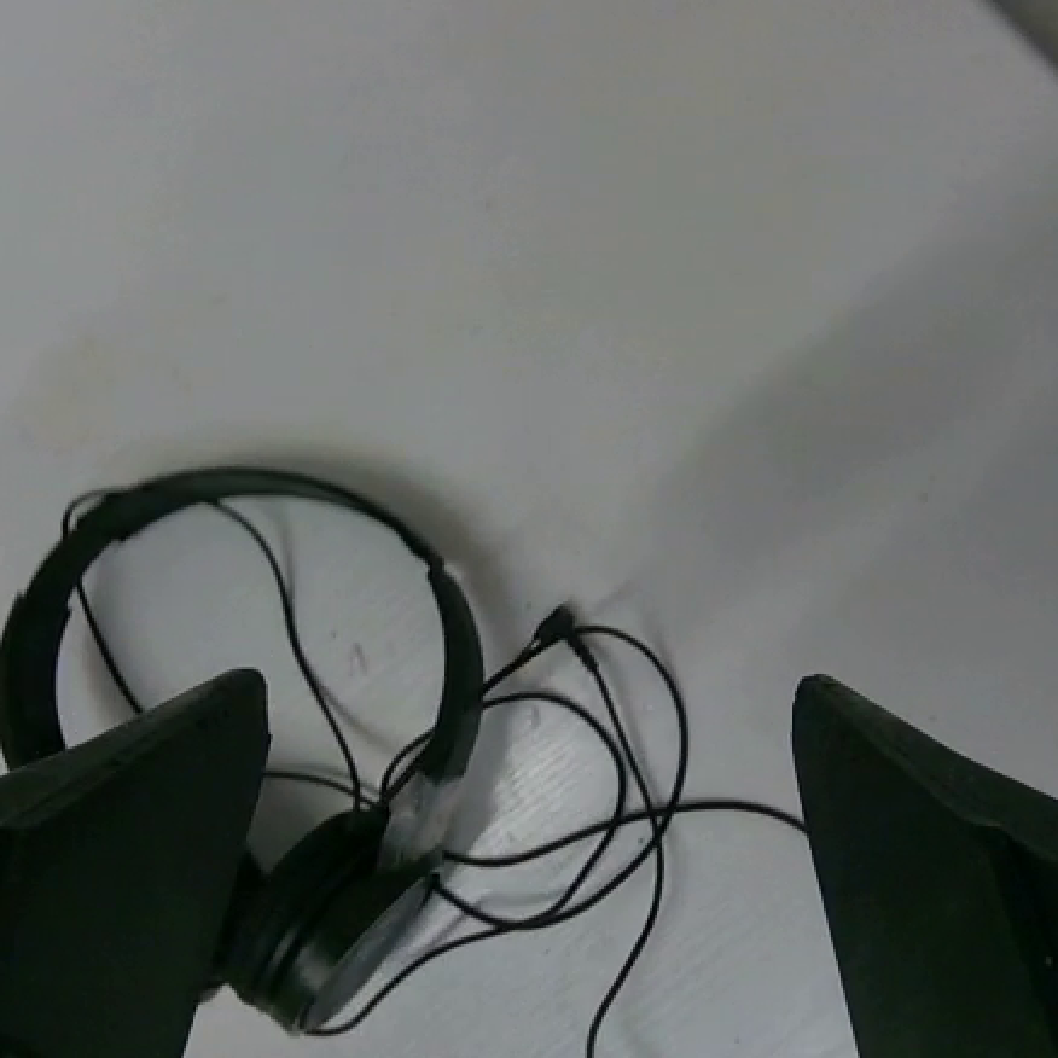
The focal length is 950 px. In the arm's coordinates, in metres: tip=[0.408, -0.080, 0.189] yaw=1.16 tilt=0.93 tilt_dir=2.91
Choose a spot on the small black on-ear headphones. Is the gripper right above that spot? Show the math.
Small black on-ear headphones: at (312, 923)
Going straight down, the gripper lands at: (666, 652)
Offset right in the image ≈ -0.092 m
Offset up in the image ≈ -0.076 m
Image right, in the arm's axes = (cos(yaw), sin(yaw)) = (cos(1.16), sin(1.16)) = (0.399, 0.917)
Image up, in the arm's axes = (-sin(yaw), cos(yaw)) = (-0.917, 0.399)
Move = offset right * image right + offset up * image up = -0.092 * (0.399, 0.917) + (-0.076) * (-0.917, 0.399) = (0.033, -0.115) m
New position = tip + move = (0.408, -0.080) + (0.033, -0.115) = (0.441, -0.195) m
Distance to move = sqrt(0.033^2 + (-0.115)^2) = 0.120 m
Lined up (within 0.02 m)? 0.120 >= 0.02, so no
